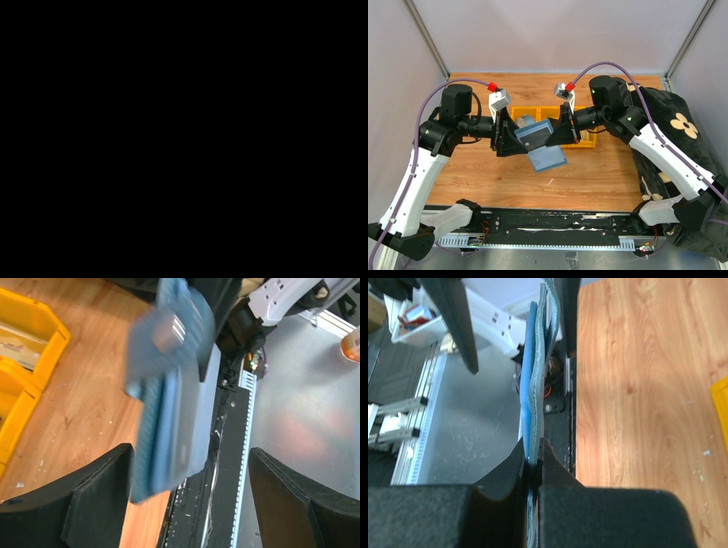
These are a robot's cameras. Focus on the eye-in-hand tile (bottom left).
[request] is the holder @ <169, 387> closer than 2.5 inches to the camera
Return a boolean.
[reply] False
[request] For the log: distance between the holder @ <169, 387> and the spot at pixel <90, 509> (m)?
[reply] 0.056 metres
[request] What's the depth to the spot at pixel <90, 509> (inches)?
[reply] 3.5 inches
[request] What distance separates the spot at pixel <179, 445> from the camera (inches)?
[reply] 5.0 inches
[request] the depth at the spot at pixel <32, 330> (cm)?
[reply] 48.7 centimetres
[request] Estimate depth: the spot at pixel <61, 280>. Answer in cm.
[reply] 56.6 centimetres
